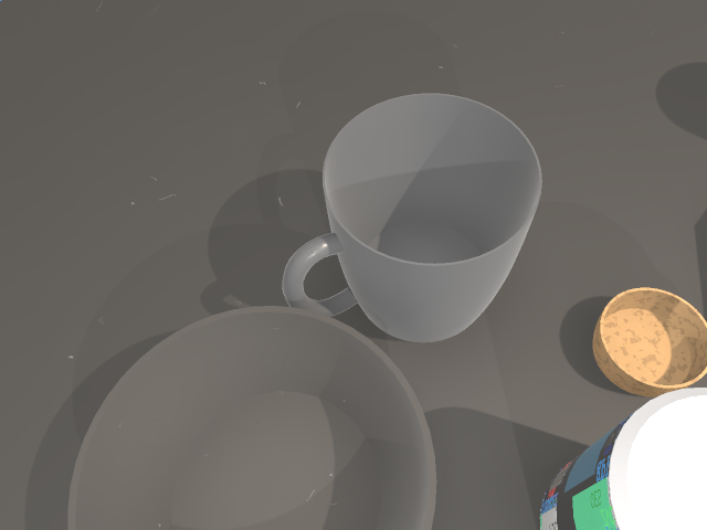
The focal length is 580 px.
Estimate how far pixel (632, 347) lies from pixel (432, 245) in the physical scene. Approximately 12 cm.
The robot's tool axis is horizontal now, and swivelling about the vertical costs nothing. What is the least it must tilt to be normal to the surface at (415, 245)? Approximately 90 degrees.
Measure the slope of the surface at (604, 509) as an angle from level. Approximately 90 degrees.
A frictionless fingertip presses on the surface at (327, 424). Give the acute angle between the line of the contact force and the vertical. Approximately 0 degrees.
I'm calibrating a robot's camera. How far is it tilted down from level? Approximately 60 degrees.
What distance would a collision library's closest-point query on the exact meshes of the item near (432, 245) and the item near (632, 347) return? Approximately 5 cm.
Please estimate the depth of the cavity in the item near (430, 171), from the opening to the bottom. Approximately 10 cm.
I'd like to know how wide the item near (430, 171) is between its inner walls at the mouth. Approximately 9 cm.
